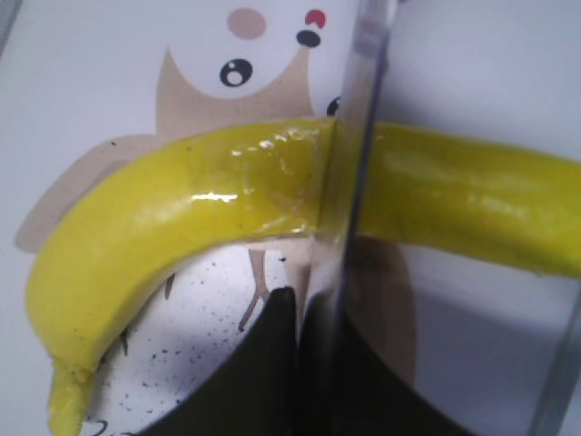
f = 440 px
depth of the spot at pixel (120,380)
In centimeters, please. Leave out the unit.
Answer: 13.7
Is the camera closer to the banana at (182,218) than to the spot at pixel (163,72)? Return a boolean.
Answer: True
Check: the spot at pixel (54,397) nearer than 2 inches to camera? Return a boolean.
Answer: False
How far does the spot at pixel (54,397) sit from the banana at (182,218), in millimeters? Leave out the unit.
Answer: 67
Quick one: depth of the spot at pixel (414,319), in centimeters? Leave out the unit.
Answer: 13.1
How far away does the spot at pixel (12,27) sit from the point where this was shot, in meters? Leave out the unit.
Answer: 0.142
